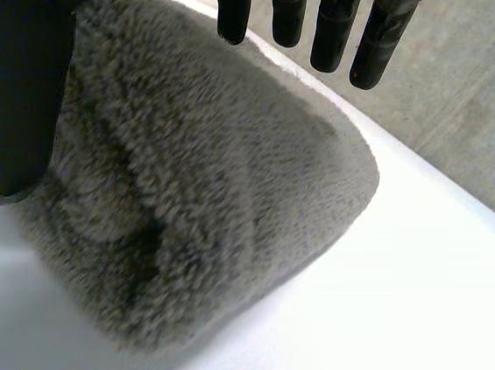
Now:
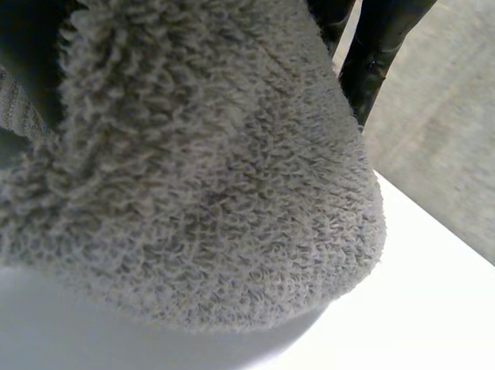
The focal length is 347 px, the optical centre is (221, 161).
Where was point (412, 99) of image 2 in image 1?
[451, 81]
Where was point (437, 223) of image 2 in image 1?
[476, 201]
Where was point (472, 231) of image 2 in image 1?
out of view
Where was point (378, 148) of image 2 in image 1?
[417, 130]
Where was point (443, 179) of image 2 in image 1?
[483, 159]
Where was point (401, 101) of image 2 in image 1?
[440, 83]
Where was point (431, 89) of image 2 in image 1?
[471, 71]
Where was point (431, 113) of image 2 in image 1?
[470, 94]
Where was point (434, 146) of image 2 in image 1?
[474, 127]
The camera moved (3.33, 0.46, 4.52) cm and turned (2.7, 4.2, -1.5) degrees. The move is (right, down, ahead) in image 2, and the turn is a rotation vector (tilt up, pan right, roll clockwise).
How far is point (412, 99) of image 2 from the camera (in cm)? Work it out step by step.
Same point in image 1: (451, 81)
Lens distortion: small
Without the rotation = (451, 81) rotated by (-2.7, -4.2, 1.5) degrees = (416, 107)
Parallax in y = 107 - 99 = 8 px, too small to triangulate
Depth by eye: about 56.4 cm
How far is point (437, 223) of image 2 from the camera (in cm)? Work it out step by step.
Same point in image 1: (476, 201)
Lens distortion: small
Without the rotation = (476, 201) rotated by (-2.7, -4.2, 1.5) degrees = (439, 221)
Parallax in x = 439 - 437 = 2 px, too small to triangulate
Depth by eye: about 50.7 cm
